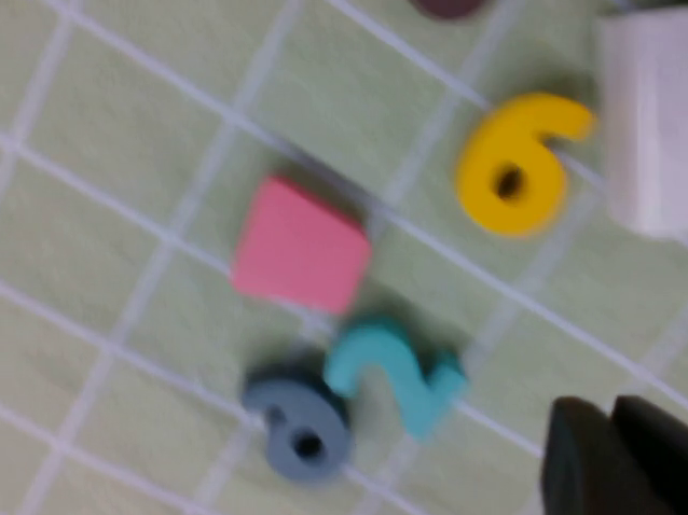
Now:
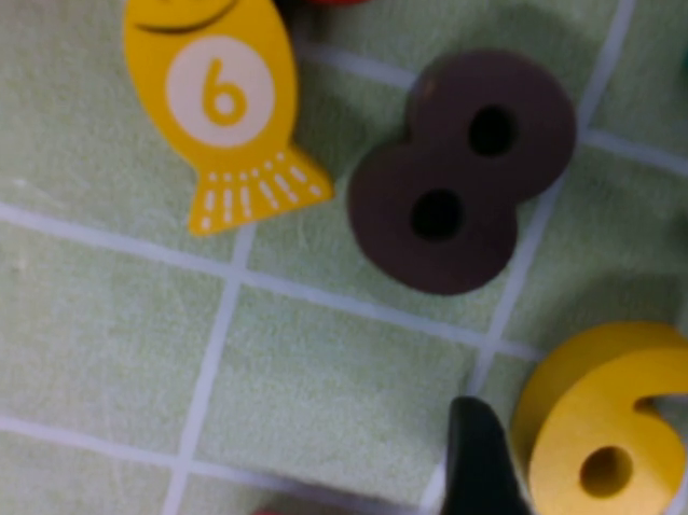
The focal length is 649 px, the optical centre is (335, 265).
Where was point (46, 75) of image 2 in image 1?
out of view
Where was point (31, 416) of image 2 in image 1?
[140, 46]
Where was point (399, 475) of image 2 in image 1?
[375, 169]
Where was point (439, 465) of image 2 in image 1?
[404, 165]
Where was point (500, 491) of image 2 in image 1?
on the gripper
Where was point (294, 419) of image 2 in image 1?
[316, 105]
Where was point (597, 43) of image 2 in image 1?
out of view
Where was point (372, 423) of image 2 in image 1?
[368, 124]
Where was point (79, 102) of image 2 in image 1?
out of view
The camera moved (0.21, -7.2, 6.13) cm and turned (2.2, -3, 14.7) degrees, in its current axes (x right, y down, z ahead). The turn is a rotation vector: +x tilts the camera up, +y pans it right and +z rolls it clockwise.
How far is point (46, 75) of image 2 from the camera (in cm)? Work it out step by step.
In image 1: out of view, so can't triangulate
Estimated depth ~ 11.4 cm
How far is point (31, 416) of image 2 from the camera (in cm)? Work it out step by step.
In image 1: (140, 46)
Lens distortion: small
Without the rotation = (140, 46) rotated by (-2.2, 3, -14.7) degrees = (134, 127)
Shift in y = 127 - 416 = -289 px
Pixels from centre = 127 - 265 = -138 px
Depth = (focal length * move down - pixels from centre * move ahead) / shift = (649 * (-7.2) - (-138) * 6.13) / (-289) = (-4672.8 - (-845.94)) / (-289) = -3826.86 / (-289) = 13.2 cm
